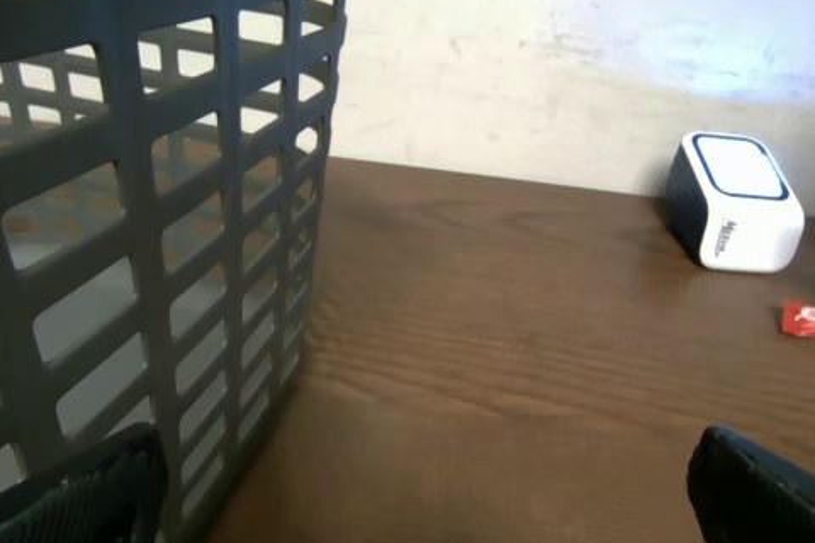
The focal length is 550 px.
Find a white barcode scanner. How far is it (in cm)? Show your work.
Position in the image: (732, 202)
Edges: (665, 197), (801, 207)
Apparent size = sqrt((801 - 665)^2 + (207 - 197)^2) = 136 px
Physical size: about 11.6 cm
Distance = focal length * physical size / apparent size = 550 * 11.6 / 136 = 46.9 cm
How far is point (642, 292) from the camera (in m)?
0.45
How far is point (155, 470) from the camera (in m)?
0.10
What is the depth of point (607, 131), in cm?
57.9
